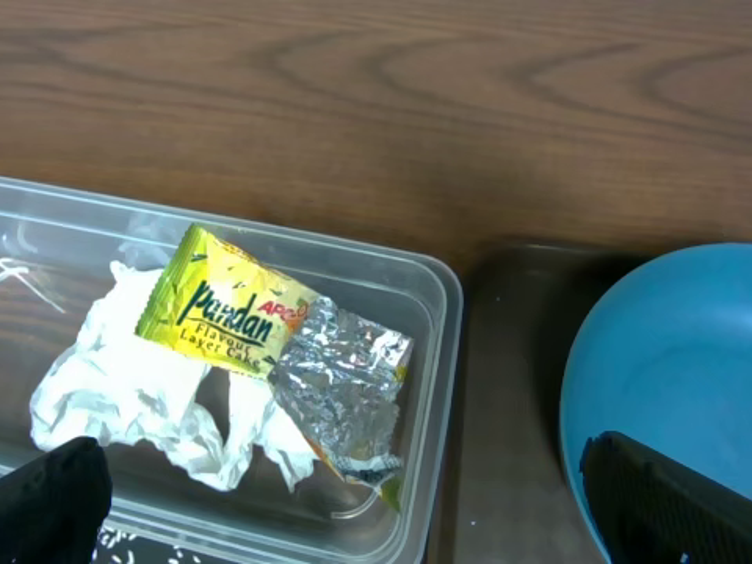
The approach depth from the fingertips to the small yellow-green snack packet is about 14 cm.
In the left-right direction, the small yellow-green snack packet is displaced from the claw by 6 cm to the left.
